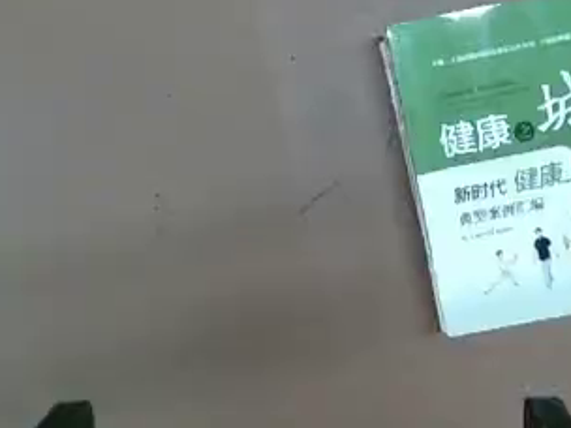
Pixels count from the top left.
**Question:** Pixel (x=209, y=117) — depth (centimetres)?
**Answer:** 58.9

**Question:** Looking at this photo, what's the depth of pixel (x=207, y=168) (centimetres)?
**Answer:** 59.5

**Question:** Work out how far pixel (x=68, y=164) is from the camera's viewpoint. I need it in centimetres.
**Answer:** 60.6

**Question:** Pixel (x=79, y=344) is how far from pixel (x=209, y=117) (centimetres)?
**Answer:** 21.6

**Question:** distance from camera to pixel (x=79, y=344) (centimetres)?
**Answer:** 62.5

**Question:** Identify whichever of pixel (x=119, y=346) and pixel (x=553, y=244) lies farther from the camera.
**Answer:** pixel (x=119, y=346)

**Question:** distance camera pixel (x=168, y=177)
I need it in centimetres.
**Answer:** 59.9

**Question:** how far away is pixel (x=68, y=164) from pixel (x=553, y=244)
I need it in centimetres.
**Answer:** 38.8

